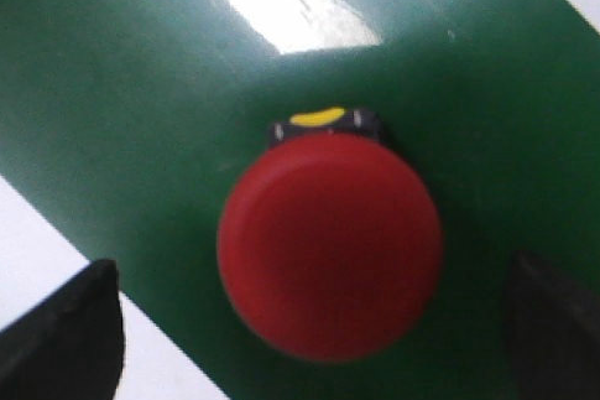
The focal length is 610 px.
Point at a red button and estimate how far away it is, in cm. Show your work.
Position in the image: (330, 245)
Edge pixels: (262, 154), (396, 339)
Size in the image = √((396 - 262)² + (339 - 154)²) = 228 px
Real size ≈ 4.3 cm
Distance = focal length · real size / size in the image = 610 · 4.3 / 228 = 11.5 cm
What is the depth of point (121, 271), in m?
0.182
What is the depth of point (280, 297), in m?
0.112
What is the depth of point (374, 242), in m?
0.111
